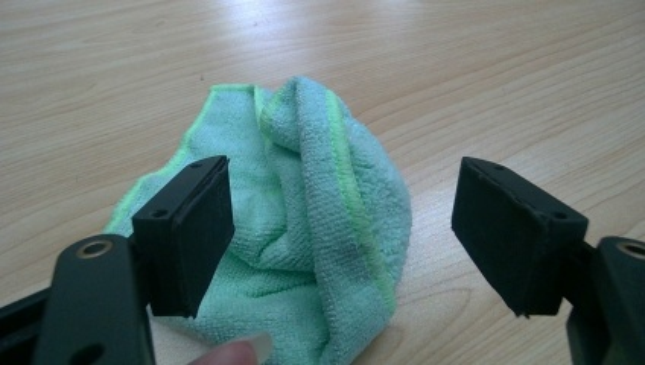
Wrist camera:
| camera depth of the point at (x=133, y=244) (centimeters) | 7.4 |
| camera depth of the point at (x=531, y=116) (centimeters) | 22.5 |
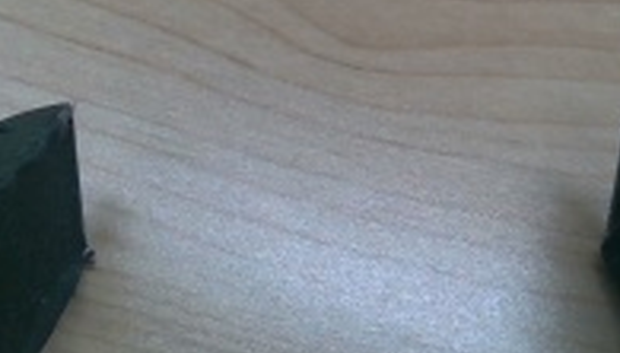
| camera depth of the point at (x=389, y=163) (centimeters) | 11.1 |
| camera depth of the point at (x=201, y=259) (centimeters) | 10.4 |
